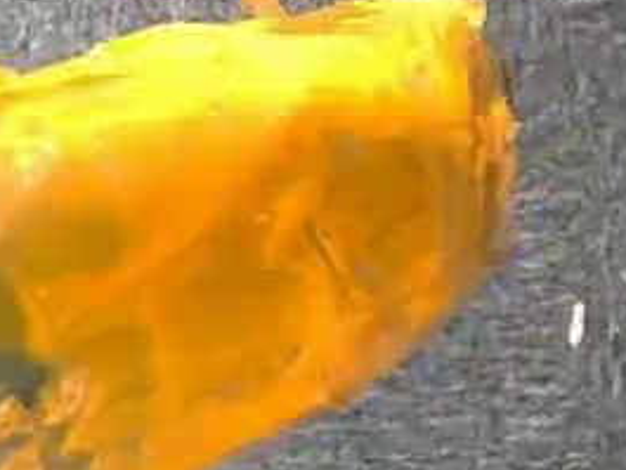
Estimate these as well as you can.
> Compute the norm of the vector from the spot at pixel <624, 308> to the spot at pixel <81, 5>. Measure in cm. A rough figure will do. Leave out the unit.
47
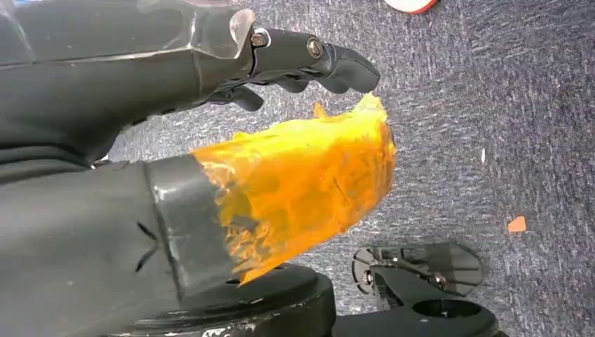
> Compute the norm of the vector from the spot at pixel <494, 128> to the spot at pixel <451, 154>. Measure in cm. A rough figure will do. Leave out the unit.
9
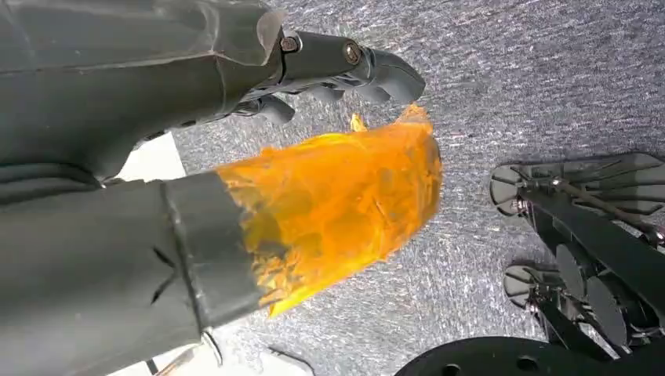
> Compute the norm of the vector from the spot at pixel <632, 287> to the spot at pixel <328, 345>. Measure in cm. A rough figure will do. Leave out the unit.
99
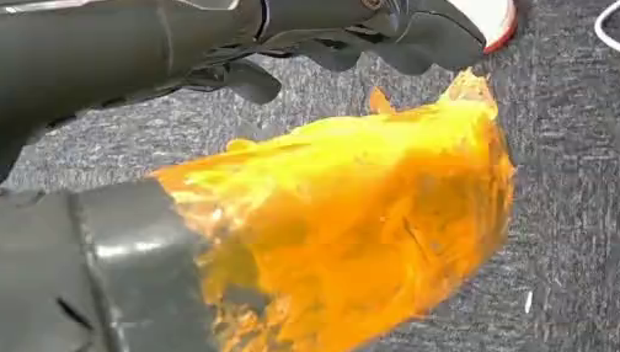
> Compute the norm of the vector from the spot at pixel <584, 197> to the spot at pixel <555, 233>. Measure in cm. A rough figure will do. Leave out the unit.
6
